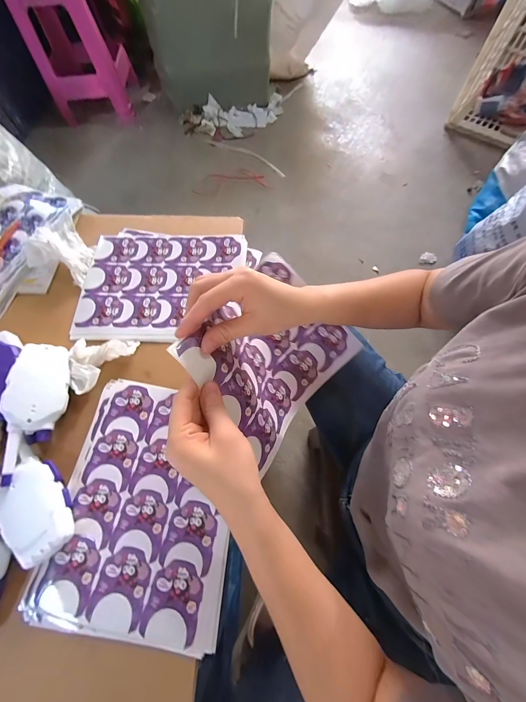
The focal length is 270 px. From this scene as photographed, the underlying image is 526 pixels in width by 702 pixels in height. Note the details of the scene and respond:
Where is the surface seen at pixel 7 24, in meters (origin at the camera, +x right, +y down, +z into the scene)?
(-1.025, -1.307, 1.074)

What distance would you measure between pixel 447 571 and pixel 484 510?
44mm

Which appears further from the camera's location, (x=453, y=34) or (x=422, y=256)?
(x=453, y=34)

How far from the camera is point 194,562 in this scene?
0.302 meters

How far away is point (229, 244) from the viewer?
467 mm

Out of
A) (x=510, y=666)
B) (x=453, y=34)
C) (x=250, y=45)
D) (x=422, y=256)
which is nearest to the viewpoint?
(x=510, y=666)

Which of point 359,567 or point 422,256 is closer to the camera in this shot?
point 359,567

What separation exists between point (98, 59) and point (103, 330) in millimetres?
1532

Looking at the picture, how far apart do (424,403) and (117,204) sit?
206.4 centimetres

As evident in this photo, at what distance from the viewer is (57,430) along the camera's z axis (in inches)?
14.07

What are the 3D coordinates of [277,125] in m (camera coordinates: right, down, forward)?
(0.068, -1.076, 1.280)

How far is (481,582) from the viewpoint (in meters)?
0.148

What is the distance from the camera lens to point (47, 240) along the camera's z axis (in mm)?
440

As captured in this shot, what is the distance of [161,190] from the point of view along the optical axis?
1.649 meters

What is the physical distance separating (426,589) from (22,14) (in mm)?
2030

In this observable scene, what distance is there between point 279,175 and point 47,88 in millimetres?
1193

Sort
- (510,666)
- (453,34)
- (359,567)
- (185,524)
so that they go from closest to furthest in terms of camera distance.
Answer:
(510,666)
(185,524)
(359,567)
(453,34)

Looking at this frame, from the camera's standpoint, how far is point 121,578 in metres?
0.299

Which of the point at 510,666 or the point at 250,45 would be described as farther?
the point at 250,45

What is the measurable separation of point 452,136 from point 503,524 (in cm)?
172.3

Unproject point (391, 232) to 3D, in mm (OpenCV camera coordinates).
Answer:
(503, -463, 1049)

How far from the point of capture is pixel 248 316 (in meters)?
0.257

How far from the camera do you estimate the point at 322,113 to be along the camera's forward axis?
131.5 centimetres
